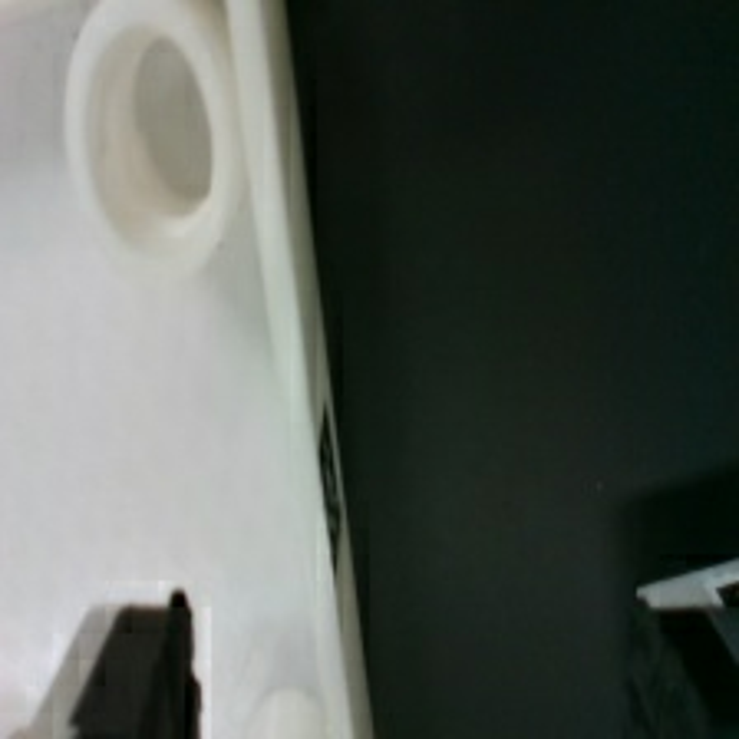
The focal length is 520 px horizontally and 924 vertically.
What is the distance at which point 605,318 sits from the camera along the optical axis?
0.473ft

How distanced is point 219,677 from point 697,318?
0.153 m

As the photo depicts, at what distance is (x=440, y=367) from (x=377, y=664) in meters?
0.060

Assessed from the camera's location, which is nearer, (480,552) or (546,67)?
(546,67)

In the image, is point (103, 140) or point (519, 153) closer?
point (103, 140)

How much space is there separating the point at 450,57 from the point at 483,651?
102 millimetres

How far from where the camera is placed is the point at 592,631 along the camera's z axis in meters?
0.165

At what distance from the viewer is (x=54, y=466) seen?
0.149 metres

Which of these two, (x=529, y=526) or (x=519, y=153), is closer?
(x=519, y=153)

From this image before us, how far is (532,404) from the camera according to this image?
14.9 centimetres

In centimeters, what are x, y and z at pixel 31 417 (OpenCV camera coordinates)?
(-9.6, 0.8, 14.6)

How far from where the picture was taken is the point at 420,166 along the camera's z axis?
0.135 metres

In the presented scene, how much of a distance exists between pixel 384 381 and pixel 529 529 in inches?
2.04

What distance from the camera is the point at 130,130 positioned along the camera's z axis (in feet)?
0.395

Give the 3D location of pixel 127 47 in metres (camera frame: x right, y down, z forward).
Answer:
(-0.051, -0.037, 0.108)

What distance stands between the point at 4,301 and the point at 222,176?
7.4 cm

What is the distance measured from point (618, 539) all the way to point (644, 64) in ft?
0.254

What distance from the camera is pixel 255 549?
0.508 ft

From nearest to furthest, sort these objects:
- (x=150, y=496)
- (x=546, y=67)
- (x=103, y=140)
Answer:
(x=103, y=140) < (x=546, y=67) < (x=150, y=496)

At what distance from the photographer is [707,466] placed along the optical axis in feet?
0.503

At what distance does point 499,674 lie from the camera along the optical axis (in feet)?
0.552

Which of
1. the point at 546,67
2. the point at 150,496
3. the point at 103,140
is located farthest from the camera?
the point at 150,496

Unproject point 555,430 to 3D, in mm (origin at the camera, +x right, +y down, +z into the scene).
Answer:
(52, 11, 151)
